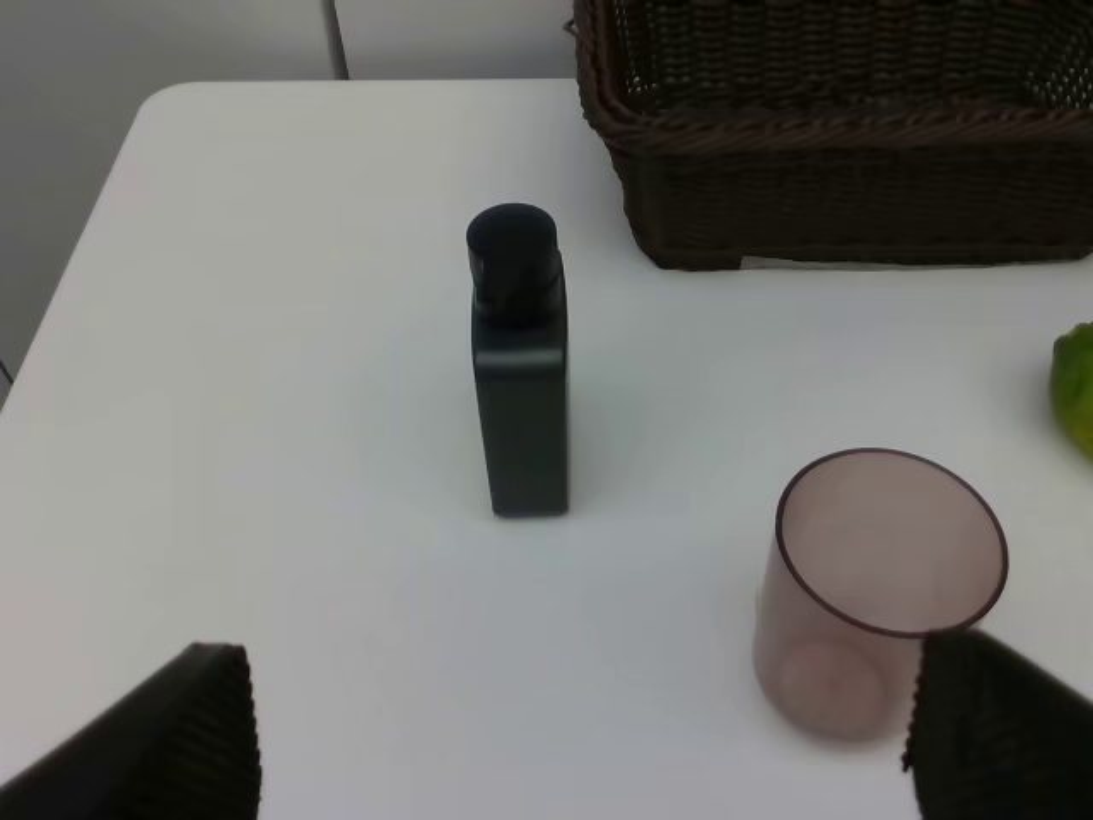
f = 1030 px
When pixel columns are numbered from the left, which object has the smaller column index, the dark pump bottle seen at (518,315) or the mauve cup?
(A) the mauve cup
(B) the dark pump bottle
Answer: (B)
If this photo were printed on thin paper and held up to a light, would the dark pump bottle seen at (518,315) look to the right or left of the mauve cup when seen from the back?
(A) right
(B) left
Answer: (A)
Of the right or left border of the picture, which does the dark brown basket seen at (912,132) sit nearer to?
(A) left
(B) right
Answer: (B)
If detections are sorted by top-left-origin y in ascending order, which comes first, the dark pump bottle seen at (518,315) or the mauve cup?
(A) the mauve cup
(B) the dark pump bottle
Answer: (B)
If the image were mirrored left to right before planning, on which side, left or right, would the dark brown basket seen at (912,132) appear?
(A) left
(B) right
Answer: (A)
